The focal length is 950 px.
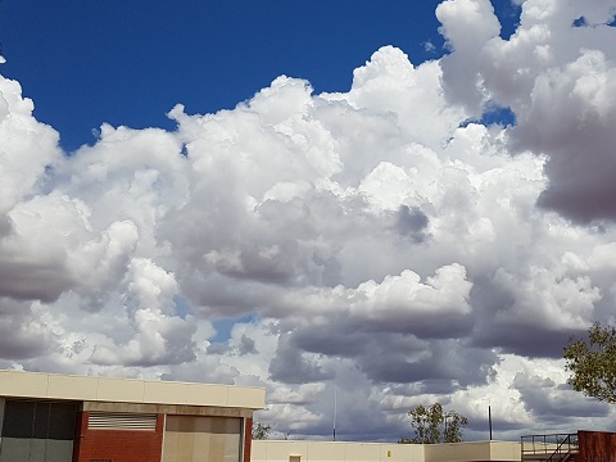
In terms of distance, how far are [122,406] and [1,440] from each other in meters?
5.02

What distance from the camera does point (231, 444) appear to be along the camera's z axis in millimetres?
47567

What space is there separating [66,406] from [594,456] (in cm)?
2575

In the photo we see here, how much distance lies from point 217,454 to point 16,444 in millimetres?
9284

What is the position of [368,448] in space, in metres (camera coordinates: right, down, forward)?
(3.53, 12.16, 54.38)

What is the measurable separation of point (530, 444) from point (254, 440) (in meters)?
16.0

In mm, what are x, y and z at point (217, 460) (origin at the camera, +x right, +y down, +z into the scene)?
(-4138, 10799, 46996)

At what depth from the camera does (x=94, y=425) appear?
4377cm

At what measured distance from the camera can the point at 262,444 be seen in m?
50.6

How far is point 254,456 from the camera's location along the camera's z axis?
50122 mm

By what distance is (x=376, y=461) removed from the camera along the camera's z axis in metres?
54.7

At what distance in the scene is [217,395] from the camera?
46.5 m

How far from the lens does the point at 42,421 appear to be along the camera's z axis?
43215 mm

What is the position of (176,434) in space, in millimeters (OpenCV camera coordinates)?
(-5917, 9322, 45914)

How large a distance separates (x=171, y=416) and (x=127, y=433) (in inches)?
86.5

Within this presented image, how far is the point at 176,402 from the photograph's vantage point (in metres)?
45.3

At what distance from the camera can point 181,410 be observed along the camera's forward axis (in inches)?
1804
